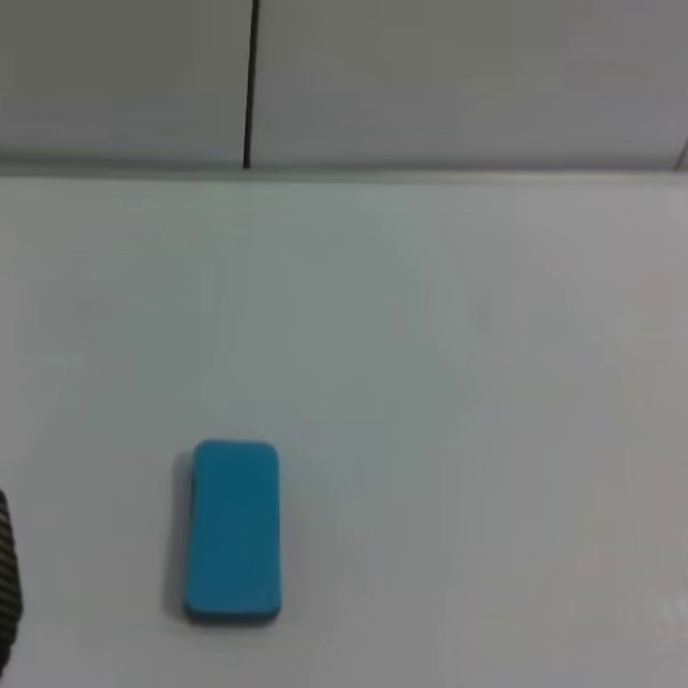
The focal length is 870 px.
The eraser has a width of 45 millimetres.
